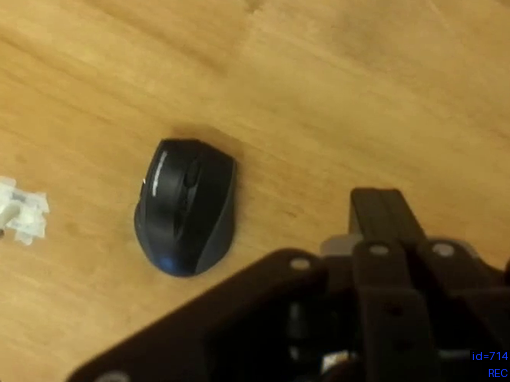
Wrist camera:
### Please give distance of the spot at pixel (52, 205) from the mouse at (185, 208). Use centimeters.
11 cm

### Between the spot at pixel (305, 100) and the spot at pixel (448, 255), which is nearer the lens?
the spot at pixel (448, 255)

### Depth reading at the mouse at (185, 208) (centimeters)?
38 cm

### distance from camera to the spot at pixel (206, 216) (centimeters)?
38 cm

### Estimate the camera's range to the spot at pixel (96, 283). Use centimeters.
44 cm

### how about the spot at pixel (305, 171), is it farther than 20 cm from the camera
yes

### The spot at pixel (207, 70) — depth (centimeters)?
38 cm

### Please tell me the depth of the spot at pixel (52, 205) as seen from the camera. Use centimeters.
42 cm

